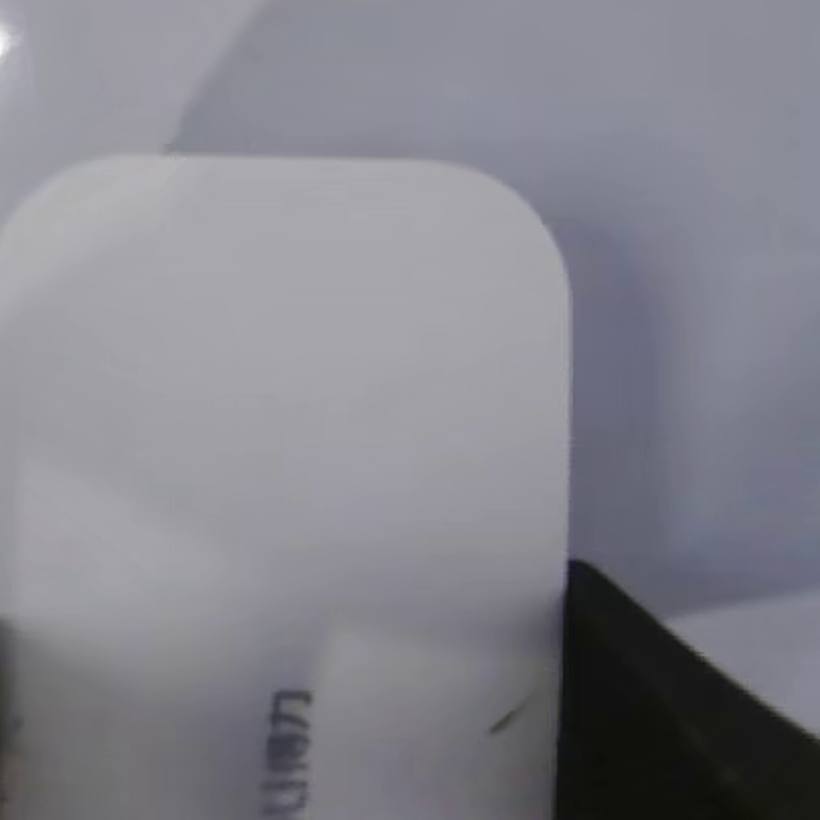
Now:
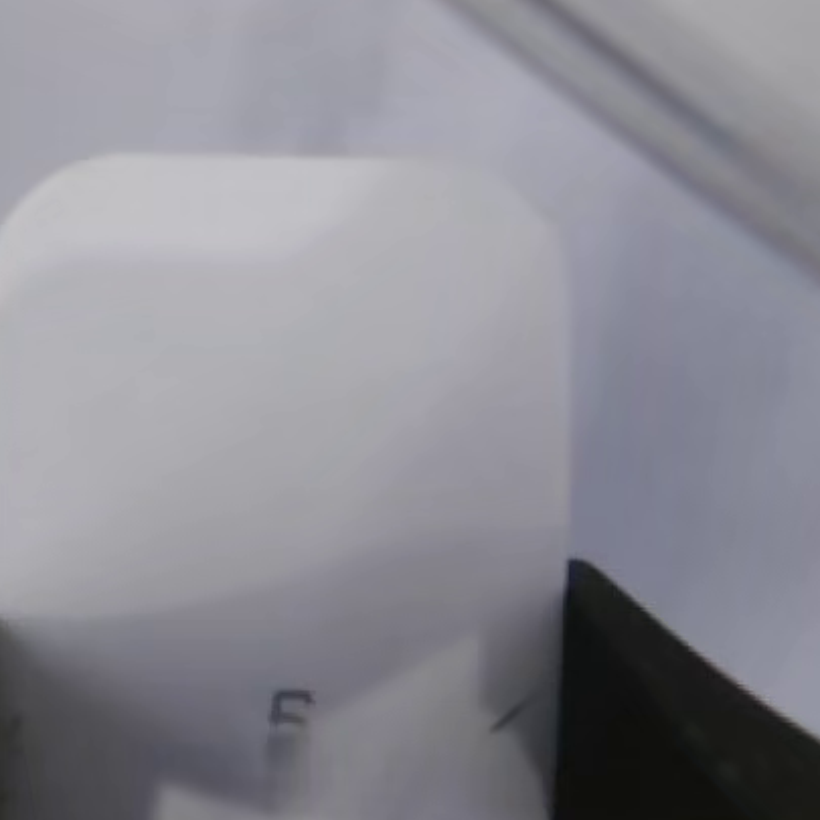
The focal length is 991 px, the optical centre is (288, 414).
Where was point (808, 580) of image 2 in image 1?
out of view
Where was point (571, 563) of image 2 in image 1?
on the gripper
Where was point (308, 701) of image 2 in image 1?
moved
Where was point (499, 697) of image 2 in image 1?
moved
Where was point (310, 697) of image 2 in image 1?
moved
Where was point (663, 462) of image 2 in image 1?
out of view
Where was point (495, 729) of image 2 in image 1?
moved
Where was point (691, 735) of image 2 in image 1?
on the gripper
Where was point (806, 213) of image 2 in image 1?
out of view
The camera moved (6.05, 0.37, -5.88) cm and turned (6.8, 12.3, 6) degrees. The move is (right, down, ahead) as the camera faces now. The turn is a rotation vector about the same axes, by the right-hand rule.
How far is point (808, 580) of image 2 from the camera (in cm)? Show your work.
In image 1: out of view, so can't triangulate
Depth by eye ≈ 20.9 cm
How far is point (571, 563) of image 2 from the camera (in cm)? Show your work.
In image 1: it moves with the camera, so can't triangulate
Depth by eye ≈ 11.4 cm
